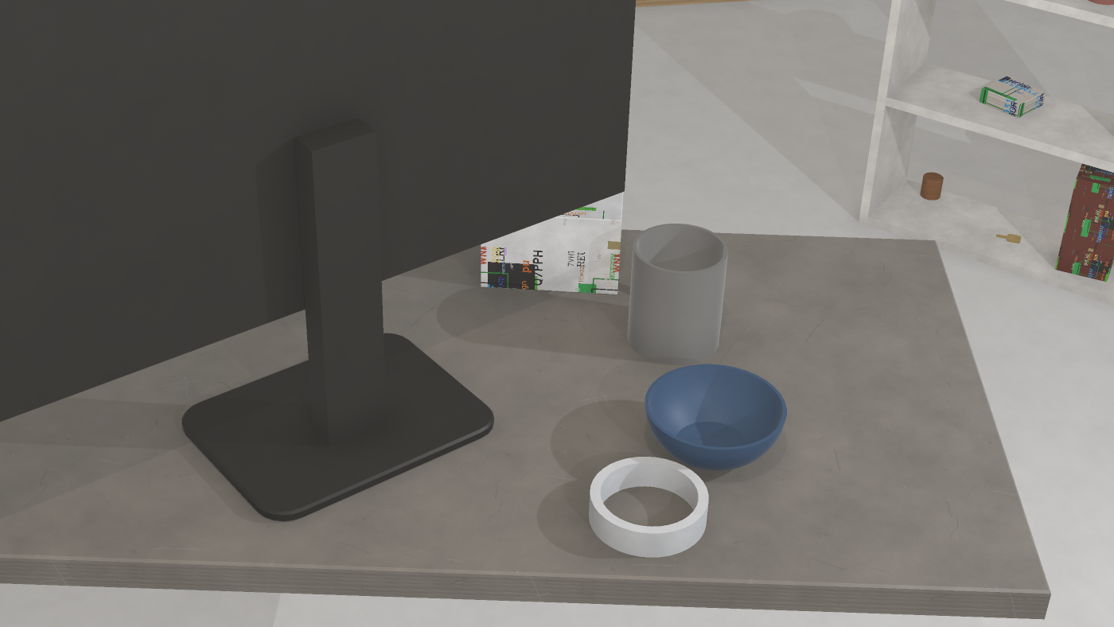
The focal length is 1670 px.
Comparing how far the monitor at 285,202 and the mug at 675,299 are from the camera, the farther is the mug.
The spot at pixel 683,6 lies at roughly 379 cm from the camera.
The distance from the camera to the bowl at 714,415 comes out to 140 cm.
